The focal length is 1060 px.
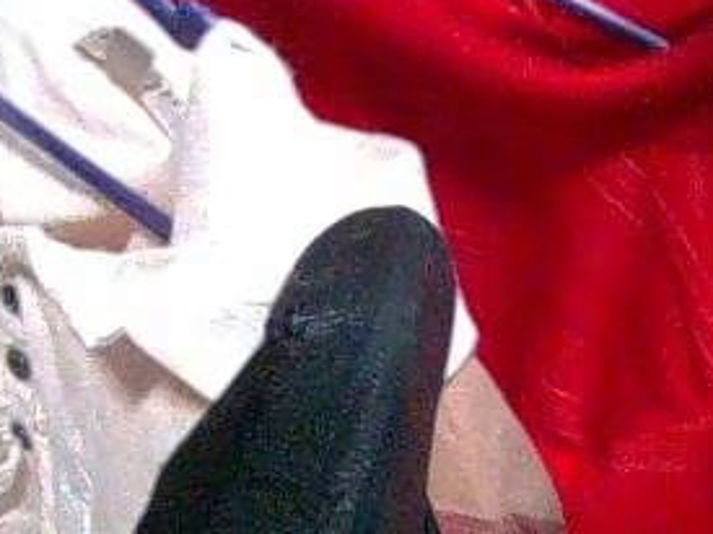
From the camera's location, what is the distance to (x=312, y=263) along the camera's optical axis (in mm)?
87

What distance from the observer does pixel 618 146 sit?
1.046ft

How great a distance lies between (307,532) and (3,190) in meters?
0.273

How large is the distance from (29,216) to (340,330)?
256 mm

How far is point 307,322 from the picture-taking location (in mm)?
79

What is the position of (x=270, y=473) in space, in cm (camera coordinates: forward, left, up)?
(6.8, 0.5, -1.3)

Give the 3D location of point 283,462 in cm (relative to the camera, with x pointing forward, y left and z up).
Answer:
(6.8, 0.4, -1.2)

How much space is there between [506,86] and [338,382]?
0.802 feet

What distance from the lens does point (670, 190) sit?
0.323m

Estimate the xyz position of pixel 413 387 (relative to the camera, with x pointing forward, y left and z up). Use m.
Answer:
(0.077, -0.004, -0.009)

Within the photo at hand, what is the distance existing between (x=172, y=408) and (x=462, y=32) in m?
0.131

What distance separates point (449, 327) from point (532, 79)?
22.1 centimetres

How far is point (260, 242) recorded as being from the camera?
241mm

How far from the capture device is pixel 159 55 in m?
0.293

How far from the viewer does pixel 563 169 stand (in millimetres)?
326

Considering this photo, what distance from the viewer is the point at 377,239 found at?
91mm

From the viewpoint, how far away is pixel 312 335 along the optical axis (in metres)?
0.078
